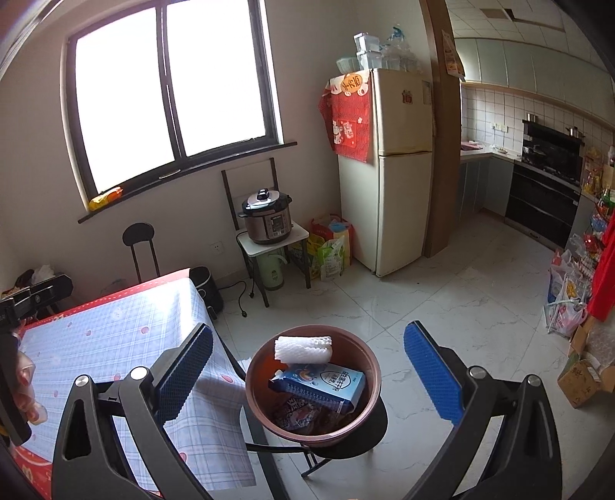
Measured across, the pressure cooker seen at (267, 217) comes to 28.2 cm.
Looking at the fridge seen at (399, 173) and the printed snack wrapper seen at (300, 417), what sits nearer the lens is the printed snack wrapper.
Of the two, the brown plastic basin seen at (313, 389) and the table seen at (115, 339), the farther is the table.
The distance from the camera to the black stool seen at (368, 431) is 49.8 cm.
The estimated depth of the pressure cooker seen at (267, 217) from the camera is 126.5 cm.
